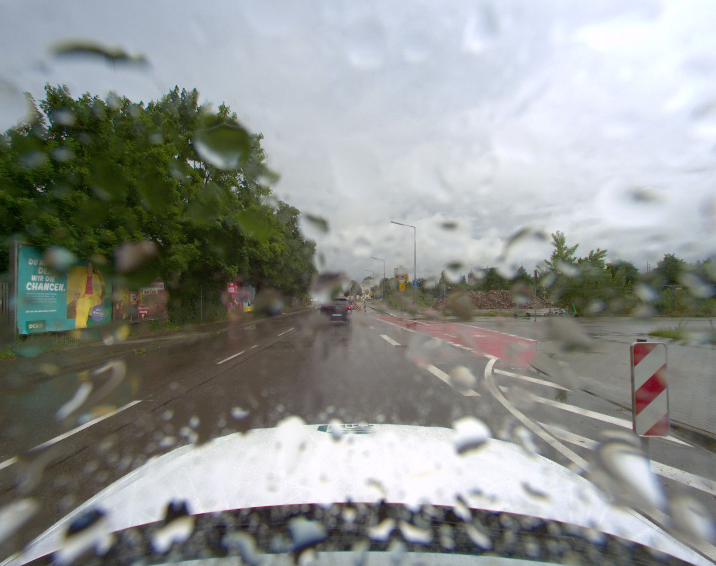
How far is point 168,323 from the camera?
16.5m

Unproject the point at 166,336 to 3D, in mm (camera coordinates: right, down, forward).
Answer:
(-7651, 2126, 13346)

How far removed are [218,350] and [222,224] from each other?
943cm

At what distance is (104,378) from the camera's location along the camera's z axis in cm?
1195

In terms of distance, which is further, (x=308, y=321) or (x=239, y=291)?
(x=239, y=291)

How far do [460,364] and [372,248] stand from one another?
33.3m

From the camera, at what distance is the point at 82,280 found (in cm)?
1130

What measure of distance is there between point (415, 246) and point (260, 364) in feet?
112

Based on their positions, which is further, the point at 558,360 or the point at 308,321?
the point at 308,321

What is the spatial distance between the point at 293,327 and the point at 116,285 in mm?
7875

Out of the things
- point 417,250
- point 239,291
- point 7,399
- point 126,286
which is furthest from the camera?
point 417,250

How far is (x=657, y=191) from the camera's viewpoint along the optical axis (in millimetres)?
3837

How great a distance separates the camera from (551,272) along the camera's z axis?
27391mm

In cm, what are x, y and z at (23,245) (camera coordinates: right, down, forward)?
(-948, -104, 931)

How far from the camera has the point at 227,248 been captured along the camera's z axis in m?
17.1

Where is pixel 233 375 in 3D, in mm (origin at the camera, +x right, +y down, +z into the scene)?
(-2454, 1803, 6623)

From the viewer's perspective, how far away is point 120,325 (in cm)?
1333

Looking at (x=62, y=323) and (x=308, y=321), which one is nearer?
(x=62, y=323)

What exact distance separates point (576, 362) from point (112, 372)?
14.7 m

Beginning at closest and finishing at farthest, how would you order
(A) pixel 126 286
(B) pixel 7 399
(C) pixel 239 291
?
(B) pixel 7 399 → (A) pixel 126 286 → (C) pixel 239 291

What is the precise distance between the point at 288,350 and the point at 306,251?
1591 inches

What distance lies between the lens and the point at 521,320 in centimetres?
2227

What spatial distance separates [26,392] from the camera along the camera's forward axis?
9160mm
